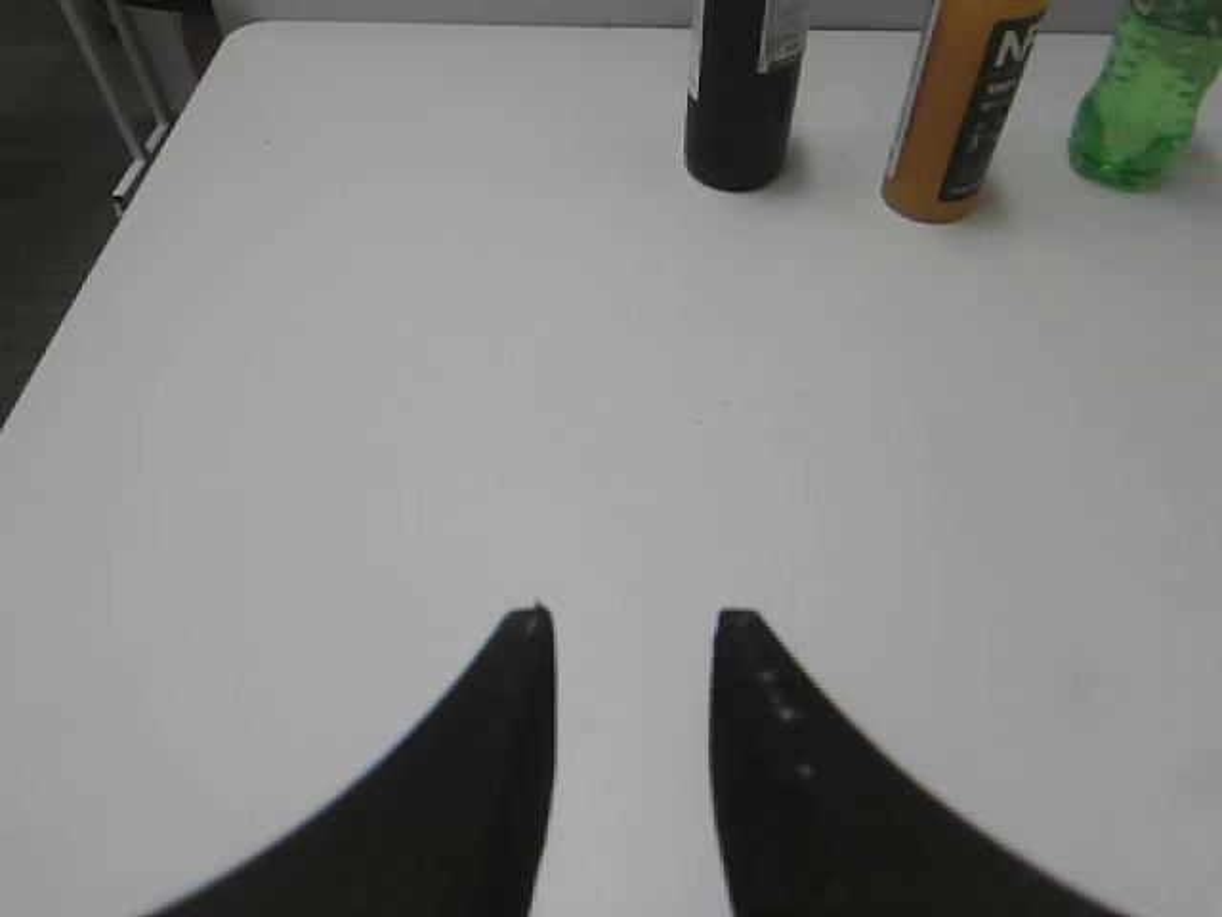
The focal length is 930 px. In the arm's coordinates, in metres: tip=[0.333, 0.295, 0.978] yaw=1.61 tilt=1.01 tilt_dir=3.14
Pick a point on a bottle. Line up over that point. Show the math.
Bottle: pixel (974, 56)
Where the gripper would land: below the image
Gap right in the image ≈ 0.178 m
Gap up in the image ≈ 0.374 m
Image right, in the arm's axes = (cos(yaw), sin(yaw)) = (cos(1.61), sin(1.61)) = (-0.039, 0.999)
Image up, in the arm's axes = (-sin(yaw), cos(yaw)) = (-0.999, -0.039)
Move = gap right * image right + gap up * image up = 0.178 * (-0.039, 0.999) + 0.374 * (-0.999, -0.039) = (-0.381, 0.163) m
New position = tip + move = (0.333, 0.295) + (-0.381, 0.163) = (-0.048, 0.458) m
Length of the move = sqrt((-0.381)^2 + 0.163^2) = 0.414 m
Already lined up (within 0.02 m)? 0.414 >= 0.02, so no
